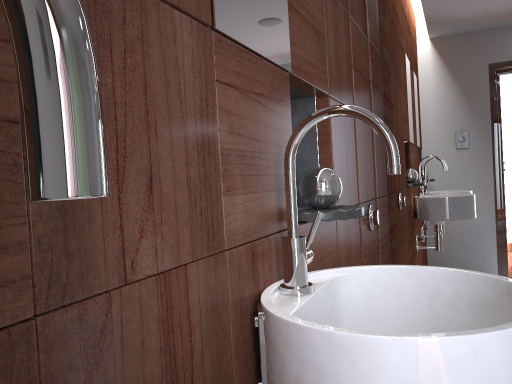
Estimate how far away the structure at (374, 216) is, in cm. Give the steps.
Endpoints: (371, 204), (372, 230)
Actual span ~ 9.7 cm
Span in the image = sqrt((372 - 371)**2 + (230 - 204)**2) = 26 px
Focal length ~ 440 px
Distance = focal length * actual span / span in the image = 440 * 9.7 / 26 = 164.2 cm
